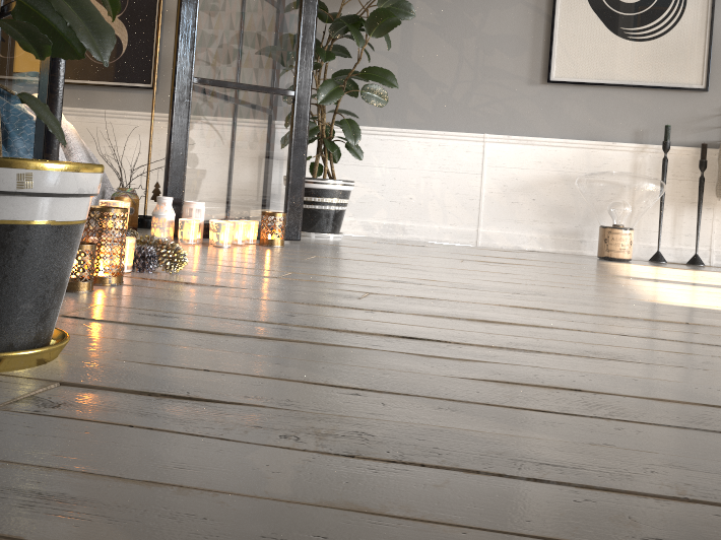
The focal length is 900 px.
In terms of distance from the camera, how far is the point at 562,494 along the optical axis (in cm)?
93

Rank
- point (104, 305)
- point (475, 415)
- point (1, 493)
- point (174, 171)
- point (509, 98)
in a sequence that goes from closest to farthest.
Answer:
point (1, 493) < point (475, 415) < point (104, 305) < point (174, 171) < point (509, 98)

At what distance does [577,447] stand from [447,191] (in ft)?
12.4

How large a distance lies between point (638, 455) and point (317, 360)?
596 millimetres

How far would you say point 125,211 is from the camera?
220cm

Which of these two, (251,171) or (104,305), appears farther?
(251,171)

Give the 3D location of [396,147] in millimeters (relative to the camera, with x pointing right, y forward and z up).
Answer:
(196, 4842, 664)

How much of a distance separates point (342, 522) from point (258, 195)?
3134 millimetres

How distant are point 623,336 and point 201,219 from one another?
2.02 metres

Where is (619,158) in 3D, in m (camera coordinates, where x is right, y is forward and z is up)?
(1.35, 4.63, 0.58)

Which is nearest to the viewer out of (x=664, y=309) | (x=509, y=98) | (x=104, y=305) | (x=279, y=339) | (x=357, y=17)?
(x=279, y=339)

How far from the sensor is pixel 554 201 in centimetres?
471

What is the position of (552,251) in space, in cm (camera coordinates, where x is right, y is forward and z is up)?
(101, 471, 10)

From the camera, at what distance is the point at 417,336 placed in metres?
1.80

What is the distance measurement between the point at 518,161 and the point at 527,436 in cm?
372

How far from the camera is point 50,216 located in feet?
4.14

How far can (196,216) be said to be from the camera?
356 cm

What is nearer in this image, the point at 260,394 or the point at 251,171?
the point at 260,394

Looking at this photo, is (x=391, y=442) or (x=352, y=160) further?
(x=352, y=160)

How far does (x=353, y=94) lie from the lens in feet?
15.2

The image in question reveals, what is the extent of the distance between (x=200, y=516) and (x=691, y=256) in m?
4.22

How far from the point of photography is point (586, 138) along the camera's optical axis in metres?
4.65

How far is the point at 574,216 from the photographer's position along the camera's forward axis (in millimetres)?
4700
